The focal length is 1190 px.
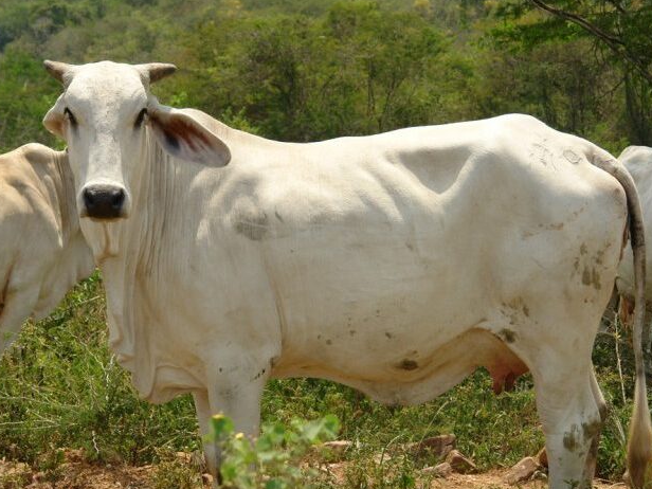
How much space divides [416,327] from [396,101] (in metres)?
13.9

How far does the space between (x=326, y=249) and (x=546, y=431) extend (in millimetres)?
1167

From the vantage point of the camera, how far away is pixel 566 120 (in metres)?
17.5

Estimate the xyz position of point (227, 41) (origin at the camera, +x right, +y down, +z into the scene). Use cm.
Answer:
(-169, -346, 2030)

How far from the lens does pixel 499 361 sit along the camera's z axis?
16.1ft

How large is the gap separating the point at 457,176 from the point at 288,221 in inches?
27.2

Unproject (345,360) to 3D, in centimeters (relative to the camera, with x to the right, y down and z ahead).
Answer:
(8, 45, 466)

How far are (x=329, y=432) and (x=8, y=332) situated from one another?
17.0ft

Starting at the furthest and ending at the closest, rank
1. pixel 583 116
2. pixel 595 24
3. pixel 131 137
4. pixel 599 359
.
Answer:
pixel 583 116, pixel 595 24, pixel 599 359, pixel 131 137

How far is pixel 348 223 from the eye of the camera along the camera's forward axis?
4.55m

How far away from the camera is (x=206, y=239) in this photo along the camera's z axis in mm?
4509

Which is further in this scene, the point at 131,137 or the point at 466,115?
the point at 466,115

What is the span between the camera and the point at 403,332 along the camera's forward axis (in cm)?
461

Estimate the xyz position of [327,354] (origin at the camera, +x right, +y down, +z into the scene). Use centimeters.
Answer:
(1, 43, 465)

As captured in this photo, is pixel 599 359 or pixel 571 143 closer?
pixel 571 143

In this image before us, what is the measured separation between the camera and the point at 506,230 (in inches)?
180

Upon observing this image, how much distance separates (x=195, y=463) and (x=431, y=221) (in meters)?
1.82

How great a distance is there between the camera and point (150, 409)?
6.11 m

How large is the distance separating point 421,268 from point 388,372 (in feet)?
1.55

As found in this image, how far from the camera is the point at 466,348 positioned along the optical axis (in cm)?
481

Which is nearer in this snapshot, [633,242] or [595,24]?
[633,242]

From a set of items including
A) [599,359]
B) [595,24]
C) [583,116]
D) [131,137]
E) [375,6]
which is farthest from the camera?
[375,6]

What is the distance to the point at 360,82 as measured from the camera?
1847 centimetres
